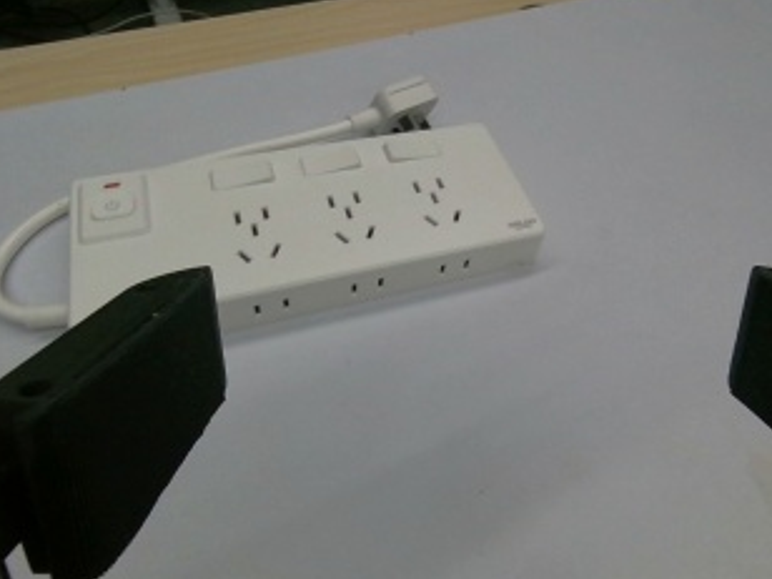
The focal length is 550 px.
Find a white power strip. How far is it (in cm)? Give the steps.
Position in the image: (339, 224)
Edges: (71, 266), (527, 201)
Span in pixels = √((527 − 71)² + (266 − 201)²) = 461 px
Actual span ≈ 21.0 cm
Depth = focal length × actual span / span in pixels = 550 × 21.0 / 461 = 25.1 cm
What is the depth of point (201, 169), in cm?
26.7
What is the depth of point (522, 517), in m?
0.215
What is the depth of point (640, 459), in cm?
23.5
